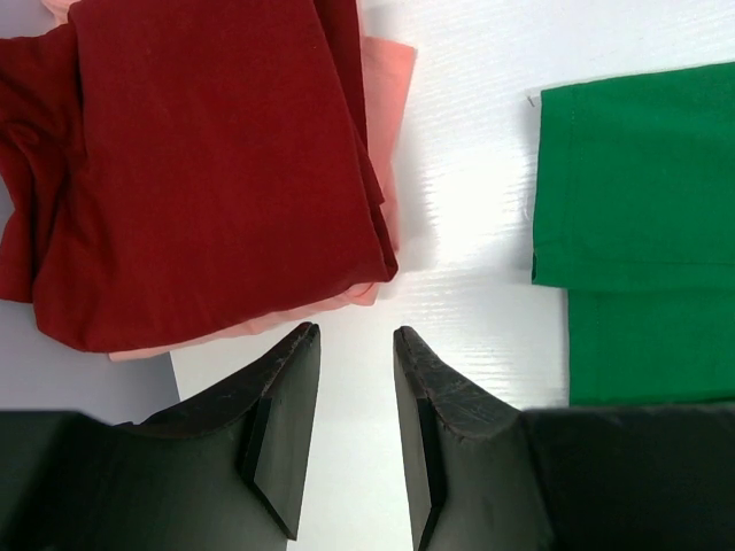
I'd like the distance from the camera to the spot at pixel (481, 116).
Answer:
24.4 centimeters
what's the real distance the spot at pixel (245, 339) to the spot at pixel (634, 203)
Answer:
25.5 centimeters
Need to know the nearer one: the spot at pixel (80, 62) or the spot at pixel (634, 203).
Answer:
the spot at pixel (634, 203)
What's the distance to the spot at pixel (585, 171) from the camera position?
Answer:
22.5 centimeters
How much distance separates the camera from the spot at pixel (245, 339)?
Answer:
32.1 centimeters
Estimate the camera's range to the spot at pixel (532, 169).
Answer:
24.0 centimeters
How far does the camera sit from the spot at pixel (339, 279)?
Answer:
22.1 centimeters
